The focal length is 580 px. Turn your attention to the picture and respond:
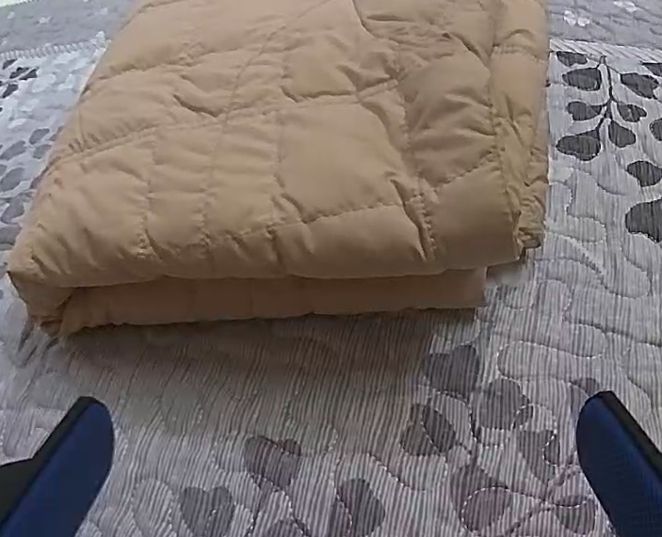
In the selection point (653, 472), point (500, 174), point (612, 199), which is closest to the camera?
point (653, 472)

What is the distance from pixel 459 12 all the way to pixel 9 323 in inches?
10.43

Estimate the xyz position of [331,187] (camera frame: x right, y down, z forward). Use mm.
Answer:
(0, -27, 193)

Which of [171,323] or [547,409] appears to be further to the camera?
[171,323]

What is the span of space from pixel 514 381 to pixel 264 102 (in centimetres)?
14.7

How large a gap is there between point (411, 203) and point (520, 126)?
6.3 cm

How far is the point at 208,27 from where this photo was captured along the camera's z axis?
0.906 feet

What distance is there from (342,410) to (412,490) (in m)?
0.04

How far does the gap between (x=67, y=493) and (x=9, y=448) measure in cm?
15.2

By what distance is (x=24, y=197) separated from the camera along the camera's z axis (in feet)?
1.10

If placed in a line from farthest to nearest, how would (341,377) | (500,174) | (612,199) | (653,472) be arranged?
(612,199) > (341,377) > (500,174) > (653,472)

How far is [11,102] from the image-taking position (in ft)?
1.42

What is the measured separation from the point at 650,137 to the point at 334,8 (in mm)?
183

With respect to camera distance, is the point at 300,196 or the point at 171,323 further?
the point at 171,323

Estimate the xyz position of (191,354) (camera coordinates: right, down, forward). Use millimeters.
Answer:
(-58, 36, 233)

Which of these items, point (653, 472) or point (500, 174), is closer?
point (653, 472)

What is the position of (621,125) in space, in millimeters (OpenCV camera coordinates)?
(162, -78, 287)

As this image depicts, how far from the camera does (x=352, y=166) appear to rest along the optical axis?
0.20 m

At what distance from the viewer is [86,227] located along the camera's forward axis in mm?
208

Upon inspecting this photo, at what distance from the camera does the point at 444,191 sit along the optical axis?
0.607ft

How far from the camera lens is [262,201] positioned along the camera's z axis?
19.6 centimetres

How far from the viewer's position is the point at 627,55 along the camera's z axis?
32.8cm

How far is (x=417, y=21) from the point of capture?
23.6cm
